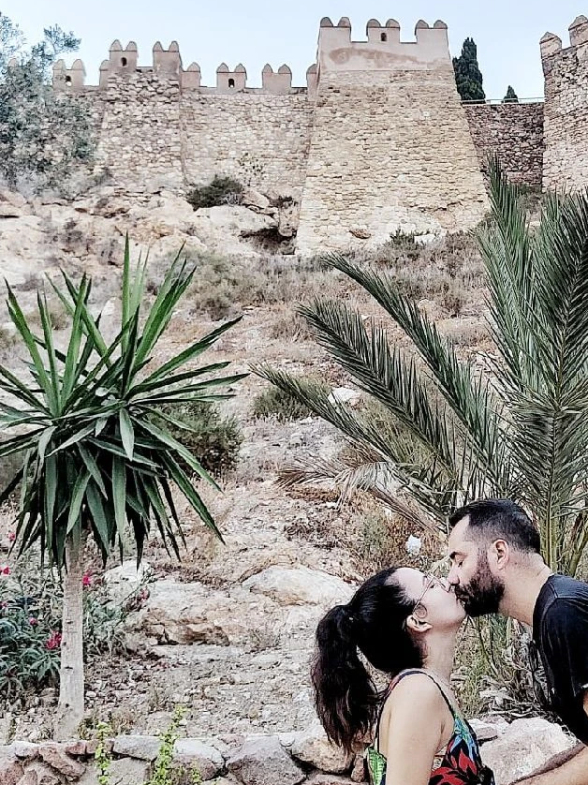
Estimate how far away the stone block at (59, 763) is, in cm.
390.4
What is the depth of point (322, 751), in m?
3.803
